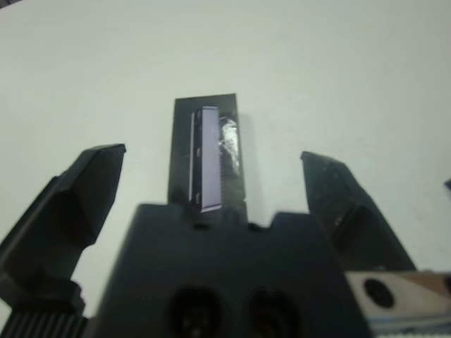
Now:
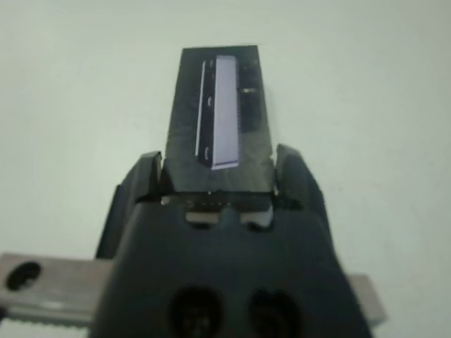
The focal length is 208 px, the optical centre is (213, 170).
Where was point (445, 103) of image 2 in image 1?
[376, 84]
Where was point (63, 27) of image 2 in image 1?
[40, 88]
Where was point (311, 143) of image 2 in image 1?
[273, 149]
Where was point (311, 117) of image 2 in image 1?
[269, 126]
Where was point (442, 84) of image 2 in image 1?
[373, 66]
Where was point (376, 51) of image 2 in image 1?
[313, 50]
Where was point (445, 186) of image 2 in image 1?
[380, 159]
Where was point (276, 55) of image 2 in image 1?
[231, 76]
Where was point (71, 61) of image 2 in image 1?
[60, 121]
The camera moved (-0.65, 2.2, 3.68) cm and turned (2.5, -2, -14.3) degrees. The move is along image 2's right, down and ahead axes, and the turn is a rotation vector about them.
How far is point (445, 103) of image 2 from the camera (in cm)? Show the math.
Match in image 1: (376, 84)
Lens distortion: too large to triangulate
Estimated depth ≈ 15.8 cm
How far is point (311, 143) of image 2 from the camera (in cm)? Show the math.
Match in image 1: (273, 149)
Lens distortion: small
Corrected for the turn = (273, 149) rotated by (-2.5, 2, 14.3) degrees = (283, 174)
Shift in y = 174 - 143 = 31 px
Pixels from centre = 174 - 170 = 4 px
Depth = (focal length * move down - pixels from centre * move ahead) / shift = (208 * 2.2 - 4 * 3.68) / 31 = (457.6 - 14.72) / 31 = 442.88 / 31 = 14.3 cm
